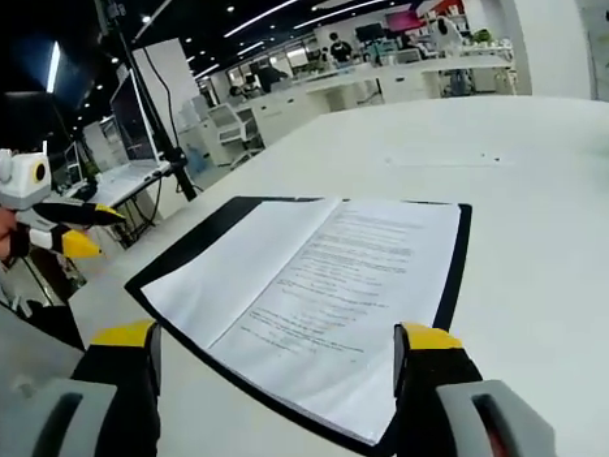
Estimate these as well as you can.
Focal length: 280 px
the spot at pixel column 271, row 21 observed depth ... 4.68 meters.
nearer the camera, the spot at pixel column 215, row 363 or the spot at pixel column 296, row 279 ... The spot at pixel column 215, row 363.
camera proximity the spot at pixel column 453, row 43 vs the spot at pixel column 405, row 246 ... The spot at pixel column 405, row 246.
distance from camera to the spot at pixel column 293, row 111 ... 2.62 meters.
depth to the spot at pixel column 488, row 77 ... 3.35 meters.
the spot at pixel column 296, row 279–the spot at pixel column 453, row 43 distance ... 4.52 meters.
